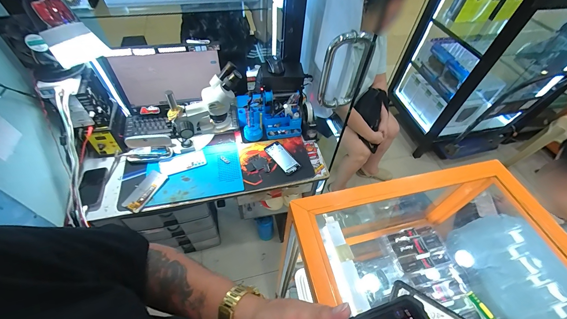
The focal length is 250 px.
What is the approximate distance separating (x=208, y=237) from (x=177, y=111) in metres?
0.779

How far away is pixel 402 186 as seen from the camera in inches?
18.77

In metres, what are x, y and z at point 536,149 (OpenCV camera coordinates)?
(1.700, -0.069, 1.699)

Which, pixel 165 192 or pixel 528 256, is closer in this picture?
pixel 528 256

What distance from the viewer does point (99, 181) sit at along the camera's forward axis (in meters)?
0.933

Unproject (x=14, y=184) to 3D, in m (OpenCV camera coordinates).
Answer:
(-0.660, 0.061, 0.622)

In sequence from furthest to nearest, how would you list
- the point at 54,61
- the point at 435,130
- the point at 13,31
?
the point at 435,130 > the point at 54,61 > the point at 13,31

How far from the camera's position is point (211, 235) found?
1.351 m

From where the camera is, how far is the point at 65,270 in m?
0.209

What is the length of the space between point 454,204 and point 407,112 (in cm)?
169.0

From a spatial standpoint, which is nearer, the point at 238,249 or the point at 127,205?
the point at 127,205

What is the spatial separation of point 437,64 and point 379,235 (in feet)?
5.002

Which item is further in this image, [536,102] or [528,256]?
[536,102]

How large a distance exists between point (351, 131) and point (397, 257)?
0.844 meters

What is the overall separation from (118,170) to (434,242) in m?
1.021

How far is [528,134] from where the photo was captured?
6.504 feet

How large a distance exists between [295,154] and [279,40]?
472 millimetres

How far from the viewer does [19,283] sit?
0.572 feet

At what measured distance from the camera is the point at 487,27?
5.612 ft

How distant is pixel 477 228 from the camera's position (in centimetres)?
67.9

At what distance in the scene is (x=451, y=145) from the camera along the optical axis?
177.6 cm

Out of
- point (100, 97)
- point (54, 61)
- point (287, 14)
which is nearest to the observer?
point (54, 61)

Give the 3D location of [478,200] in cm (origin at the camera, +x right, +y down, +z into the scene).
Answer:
(72.3, 15.1, 93.7)
